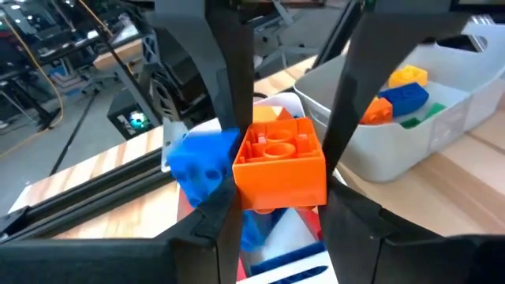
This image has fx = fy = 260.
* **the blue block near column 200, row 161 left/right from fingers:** 3.3 cm left.
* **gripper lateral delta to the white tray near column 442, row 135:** 17.2 cm right.
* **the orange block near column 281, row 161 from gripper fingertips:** 2.5 cm.
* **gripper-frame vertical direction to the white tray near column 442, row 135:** Down.
